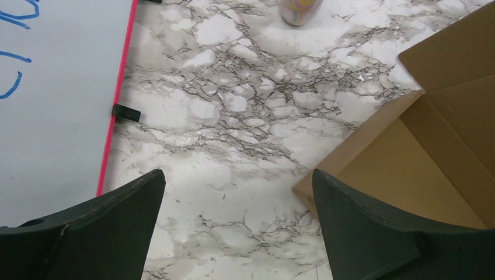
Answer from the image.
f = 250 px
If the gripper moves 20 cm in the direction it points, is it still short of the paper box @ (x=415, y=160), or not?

No

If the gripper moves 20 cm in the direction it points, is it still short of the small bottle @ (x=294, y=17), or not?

Yes

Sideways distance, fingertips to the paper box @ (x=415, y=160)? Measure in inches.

Something like 9.2 in right.

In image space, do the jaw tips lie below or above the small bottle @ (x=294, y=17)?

In the image, the jaw tips are below the small bottle @ (x=294, y=17).

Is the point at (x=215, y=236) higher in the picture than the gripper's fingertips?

No.

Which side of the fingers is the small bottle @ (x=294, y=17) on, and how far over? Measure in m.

Something like 0.064 m right.

